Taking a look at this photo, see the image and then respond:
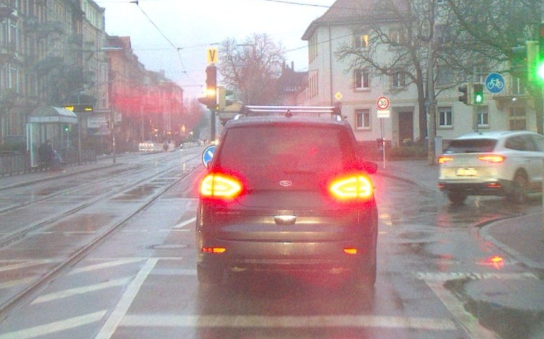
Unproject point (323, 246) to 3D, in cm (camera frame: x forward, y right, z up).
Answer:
(961, 48, -67)

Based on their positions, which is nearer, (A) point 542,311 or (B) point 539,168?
(A) point 542,311

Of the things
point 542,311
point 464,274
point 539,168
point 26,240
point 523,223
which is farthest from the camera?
point 26,240

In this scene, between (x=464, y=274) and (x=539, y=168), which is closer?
(x=464, y=274)

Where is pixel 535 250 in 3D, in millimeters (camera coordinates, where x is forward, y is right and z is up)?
(14220, 3641, -1077)

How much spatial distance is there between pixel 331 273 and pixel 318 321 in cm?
58

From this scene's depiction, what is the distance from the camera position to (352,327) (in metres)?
9.49

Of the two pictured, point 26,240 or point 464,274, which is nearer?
point 464,274

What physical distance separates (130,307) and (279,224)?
1.53 m

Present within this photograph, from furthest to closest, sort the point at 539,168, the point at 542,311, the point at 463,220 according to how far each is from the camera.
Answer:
the point at 539,168
the point at 463,220
the point at 542,311

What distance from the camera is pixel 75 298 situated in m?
10.1

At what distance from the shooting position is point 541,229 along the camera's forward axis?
53.8 ft

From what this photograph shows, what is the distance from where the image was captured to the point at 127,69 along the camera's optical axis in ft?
89.4

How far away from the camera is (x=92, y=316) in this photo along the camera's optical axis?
29.6 ft

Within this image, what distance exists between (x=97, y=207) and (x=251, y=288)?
17758 mm

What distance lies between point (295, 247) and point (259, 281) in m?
0.46

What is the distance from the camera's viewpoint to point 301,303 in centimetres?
972

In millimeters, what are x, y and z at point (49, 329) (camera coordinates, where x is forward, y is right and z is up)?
(8417, -1754, -1203)

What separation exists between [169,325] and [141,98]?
18.1m

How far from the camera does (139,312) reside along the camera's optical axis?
943cm

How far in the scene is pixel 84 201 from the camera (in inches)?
1062

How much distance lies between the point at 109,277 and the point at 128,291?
1218 millimetres

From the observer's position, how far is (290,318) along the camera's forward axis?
9168mm
